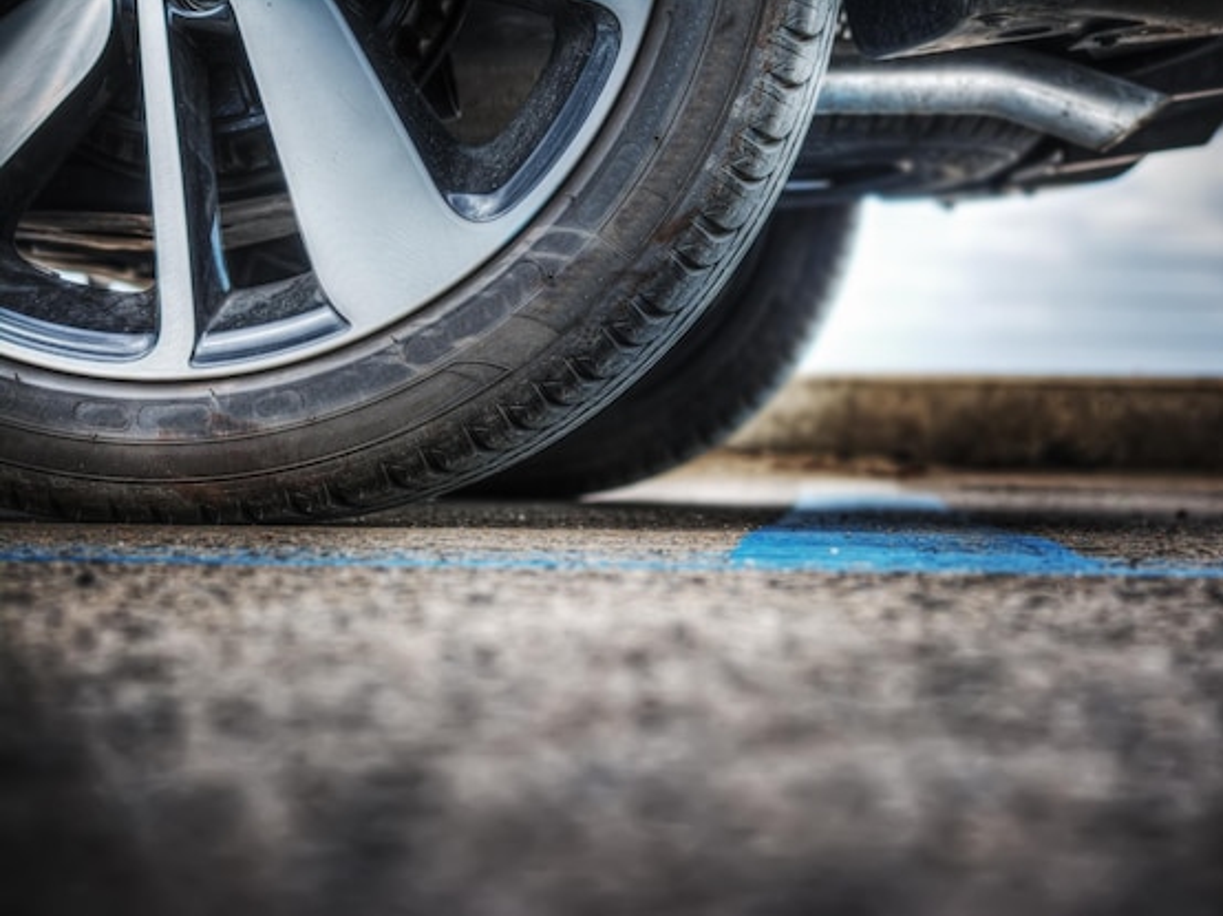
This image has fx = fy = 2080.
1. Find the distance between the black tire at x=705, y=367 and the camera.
2.02 m
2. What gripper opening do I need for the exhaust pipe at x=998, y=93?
0.05 m
